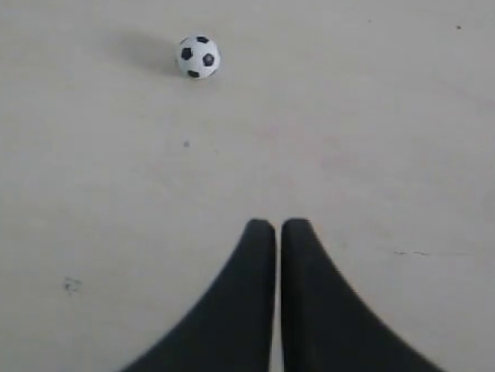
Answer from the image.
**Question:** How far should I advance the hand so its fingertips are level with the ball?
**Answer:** About 12.6 inches.

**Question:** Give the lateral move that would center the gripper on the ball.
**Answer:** Left by 2.6 inches.

